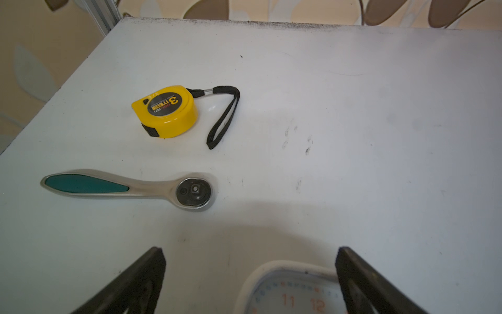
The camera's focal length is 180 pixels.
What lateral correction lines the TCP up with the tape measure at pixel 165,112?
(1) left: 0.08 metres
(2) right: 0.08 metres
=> 1
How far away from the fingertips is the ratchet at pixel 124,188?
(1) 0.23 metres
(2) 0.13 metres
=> 2
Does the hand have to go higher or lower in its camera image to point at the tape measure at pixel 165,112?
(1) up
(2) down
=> 1
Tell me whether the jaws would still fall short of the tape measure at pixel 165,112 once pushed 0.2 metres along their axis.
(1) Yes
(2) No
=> 2
